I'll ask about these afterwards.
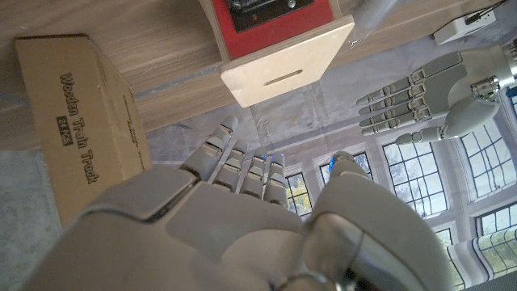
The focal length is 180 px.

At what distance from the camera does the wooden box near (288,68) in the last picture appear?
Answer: ~23.3 cm
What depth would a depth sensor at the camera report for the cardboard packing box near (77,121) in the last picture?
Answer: ~20.4 cm
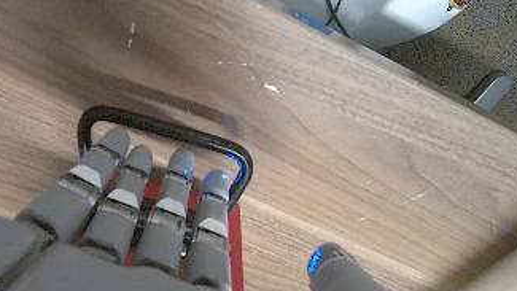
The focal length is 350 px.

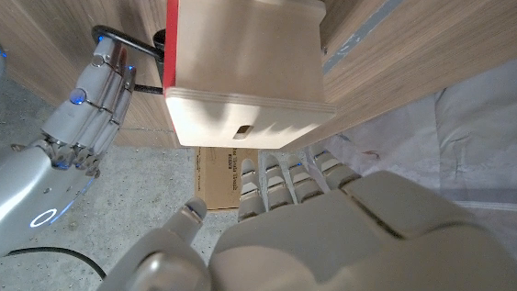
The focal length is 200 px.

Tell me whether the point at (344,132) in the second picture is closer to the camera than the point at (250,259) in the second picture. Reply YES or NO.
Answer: YES
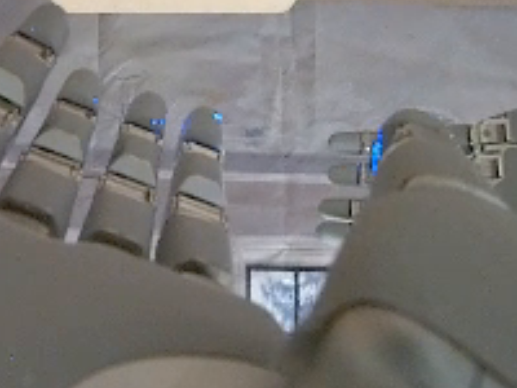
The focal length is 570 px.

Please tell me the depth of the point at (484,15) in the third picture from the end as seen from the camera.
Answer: ~110.4 cm
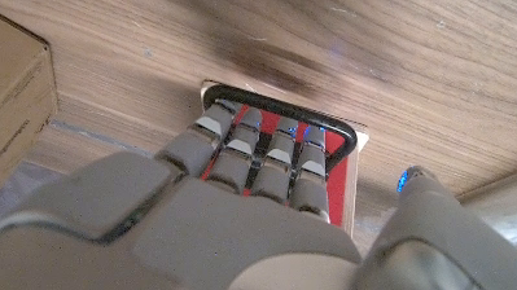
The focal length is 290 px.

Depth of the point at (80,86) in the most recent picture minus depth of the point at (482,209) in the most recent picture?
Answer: ~5.2 cm
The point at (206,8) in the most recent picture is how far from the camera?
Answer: ~18.6 cm
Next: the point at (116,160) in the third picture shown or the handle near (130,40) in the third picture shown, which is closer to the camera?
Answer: the handle near (130,40) in the third picture shown
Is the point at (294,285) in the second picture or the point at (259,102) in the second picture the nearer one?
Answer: the point at (259,102) in the second picture
